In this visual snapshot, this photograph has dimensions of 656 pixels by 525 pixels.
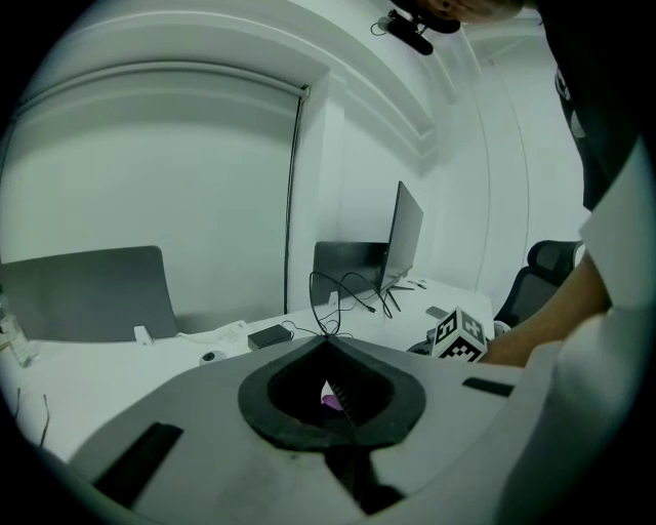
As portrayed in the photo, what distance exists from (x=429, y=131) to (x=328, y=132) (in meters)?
1.179

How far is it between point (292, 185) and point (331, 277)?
0.468 metres

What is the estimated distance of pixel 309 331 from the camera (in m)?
0.439

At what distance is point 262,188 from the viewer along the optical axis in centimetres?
60.3

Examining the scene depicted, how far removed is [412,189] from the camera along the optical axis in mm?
1025

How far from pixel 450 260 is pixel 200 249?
5.105 feet

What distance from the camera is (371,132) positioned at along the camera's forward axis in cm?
66.3

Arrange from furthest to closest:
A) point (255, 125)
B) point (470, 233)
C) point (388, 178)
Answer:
point (470, 233) → point (388, 178) → point (255, 125)

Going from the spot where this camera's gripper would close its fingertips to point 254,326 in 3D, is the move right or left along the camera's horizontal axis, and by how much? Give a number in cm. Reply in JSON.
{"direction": "left", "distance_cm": 23.1}

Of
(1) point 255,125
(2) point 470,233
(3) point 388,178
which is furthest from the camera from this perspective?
(2) point 470,233

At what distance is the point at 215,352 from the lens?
0.292 m

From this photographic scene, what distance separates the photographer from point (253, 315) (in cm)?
69.3

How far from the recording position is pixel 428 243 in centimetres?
114.4

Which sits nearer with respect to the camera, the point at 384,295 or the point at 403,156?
the point at 384,295

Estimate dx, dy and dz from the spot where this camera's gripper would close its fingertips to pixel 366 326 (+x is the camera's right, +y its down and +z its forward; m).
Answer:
(0.122, 0.167, 0.373)

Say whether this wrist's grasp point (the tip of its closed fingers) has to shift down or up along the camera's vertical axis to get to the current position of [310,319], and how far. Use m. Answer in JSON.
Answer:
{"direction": "down", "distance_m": 0.147}

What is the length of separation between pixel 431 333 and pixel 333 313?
35.8cm

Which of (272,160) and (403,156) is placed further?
(403,156)

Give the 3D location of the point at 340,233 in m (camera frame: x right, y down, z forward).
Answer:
(0.059, -0.121, 0.672)

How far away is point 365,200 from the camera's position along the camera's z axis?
730 millimetres

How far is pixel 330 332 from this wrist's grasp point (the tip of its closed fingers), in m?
0.367

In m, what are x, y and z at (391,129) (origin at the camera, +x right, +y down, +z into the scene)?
(0.397, -0.819, 0.753)

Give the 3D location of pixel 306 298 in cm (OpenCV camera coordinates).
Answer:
(-8.6, 16.2, 63.6)

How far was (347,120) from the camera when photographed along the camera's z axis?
0.562m

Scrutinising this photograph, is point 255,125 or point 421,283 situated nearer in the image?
point 255,125

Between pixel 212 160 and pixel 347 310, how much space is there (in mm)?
791

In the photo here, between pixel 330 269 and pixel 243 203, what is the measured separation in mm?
447
